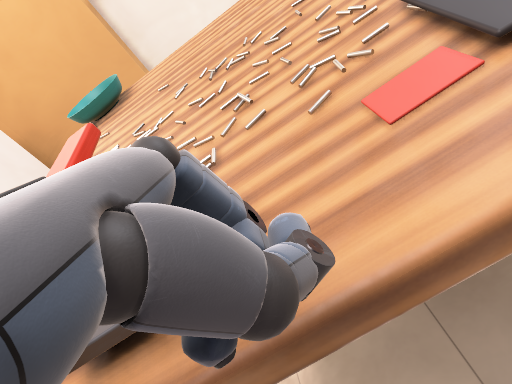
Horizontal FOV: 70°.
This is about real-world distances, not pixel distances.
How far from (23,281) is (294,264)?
0.224ft

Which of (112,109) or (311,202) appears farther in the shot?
(112,109)

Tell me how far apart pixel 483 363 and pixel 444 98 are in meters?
0.75

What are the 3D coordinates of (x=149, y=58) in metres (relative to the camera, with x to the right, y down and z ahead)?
(-0.637, -0.798, 2.165)

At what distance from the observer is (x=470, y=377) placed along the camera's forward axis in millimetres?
787

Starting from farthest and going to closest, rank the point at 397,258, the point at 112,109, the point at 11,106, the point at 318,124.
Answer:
1. the point at 11,106
2. the point at 112,109
3. the point at 318,124
4. the point at 397,258

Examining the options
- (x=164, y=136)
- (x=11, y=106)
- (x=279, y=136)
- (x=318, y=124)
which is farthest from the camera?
(x=11, y=106)

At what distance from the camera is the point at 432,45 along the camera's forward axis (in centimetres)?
36.2

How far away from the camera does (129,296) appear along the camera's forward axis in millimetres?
68

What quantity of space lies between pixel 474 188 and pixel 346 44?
312mm

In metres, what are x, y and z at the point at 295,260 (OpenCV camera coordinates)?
(0.011, 0.020, 0.104)

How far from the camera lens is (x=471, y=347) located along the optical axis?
0.82 meters

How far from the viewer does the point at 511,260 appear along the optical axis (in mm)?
896

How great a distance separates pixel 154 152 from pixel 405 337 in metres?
0.98

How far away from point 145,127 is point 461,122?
62.6 cm

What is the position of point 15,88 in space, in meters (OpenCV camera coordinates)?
(-1.340, -0.577, 2.018)

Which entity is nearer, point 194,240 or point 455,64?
point 194,240

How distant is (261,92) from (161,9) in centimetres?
182.9

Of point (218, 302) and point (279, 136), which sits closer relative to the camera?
point (218, 302)

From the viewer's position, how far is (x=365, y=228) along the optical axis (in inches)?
10.13

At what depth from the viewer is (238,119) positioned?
512mm

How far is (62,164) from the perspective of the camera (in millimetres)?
308

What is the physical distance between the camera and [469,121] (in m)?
0.27
